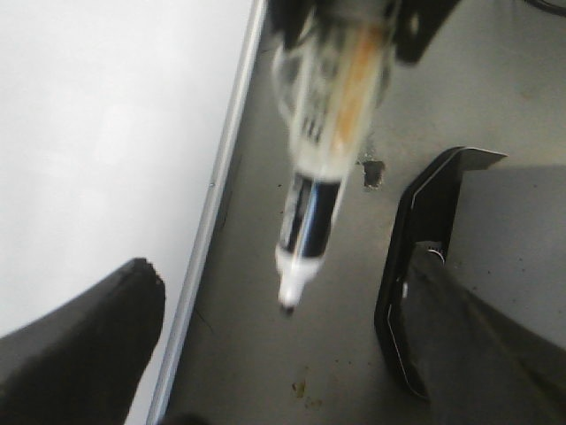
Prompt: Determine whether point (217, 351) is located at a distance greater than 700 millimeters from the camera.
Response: Yes.

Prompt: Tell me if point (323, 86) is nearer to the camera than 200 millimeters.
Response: Yes.

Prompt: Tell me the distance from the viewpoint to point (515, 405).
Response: ~70 millimeters.

